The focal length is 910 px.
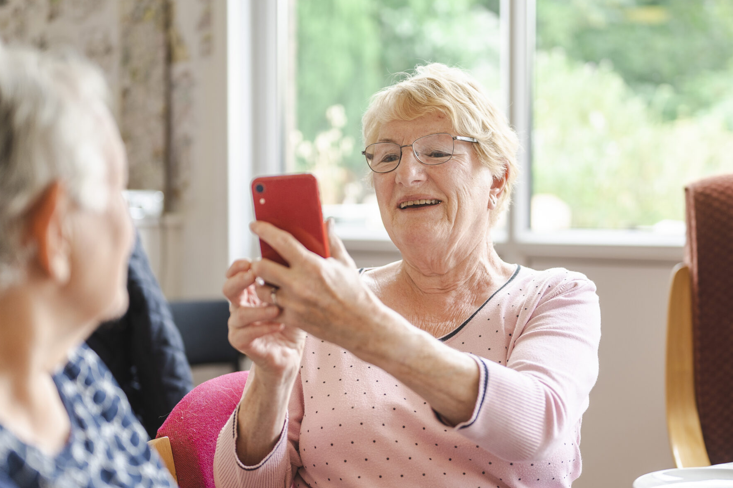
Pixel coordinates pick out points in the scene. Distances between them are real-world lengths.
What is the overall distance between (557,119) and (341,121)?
30.9 inches

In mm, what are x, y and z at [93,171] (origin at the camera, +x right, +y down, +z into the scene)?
(-215, -56, 734)

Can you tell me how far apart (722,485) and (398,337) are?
0.44 metres

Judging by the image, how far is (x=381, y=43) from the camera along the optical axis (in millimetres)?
3225

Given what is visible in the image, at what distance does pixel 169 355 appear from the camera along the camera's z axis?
2110 millimetres

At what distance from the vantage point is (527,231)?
9.54 ft

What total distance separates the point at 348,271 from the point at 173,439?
1.65 ft

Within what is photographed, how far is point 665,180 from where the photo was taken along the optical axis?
280 cm

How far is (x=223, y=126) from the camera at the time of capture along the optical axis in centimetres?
320

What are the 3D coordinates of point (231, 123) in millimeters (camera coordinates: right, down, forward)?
(-465, -416, 3197)

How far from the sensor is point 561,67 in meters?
2.91

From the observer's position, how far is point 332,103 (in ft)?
10.8

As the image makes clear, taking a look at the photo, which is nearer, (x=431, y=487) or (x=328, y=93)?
(x=431, y=487)

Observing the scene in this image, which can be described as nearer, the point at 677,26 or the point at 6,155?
the point at 6,155

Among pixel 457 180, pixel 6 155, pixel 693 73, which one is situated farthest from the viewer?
pixel 693 73

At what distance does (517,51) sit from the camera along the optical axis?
286cm

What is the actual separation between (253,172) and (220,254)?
32cm

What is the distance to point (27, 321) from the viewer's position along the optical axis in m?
0.72

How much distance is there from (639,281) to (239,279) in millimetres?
1701

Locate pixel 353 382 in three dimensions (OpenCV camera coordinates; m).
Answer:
(-0.02, 0.22, 1.43)

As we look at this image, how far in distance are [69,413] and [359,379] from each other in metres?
0.62

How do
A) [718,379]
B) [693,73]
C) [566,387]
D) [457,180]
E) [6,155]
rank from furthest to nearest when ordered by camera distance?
1. [693,73]
2. [718,379]
3. [457,180]
4. [566,387]
5. [6,155]
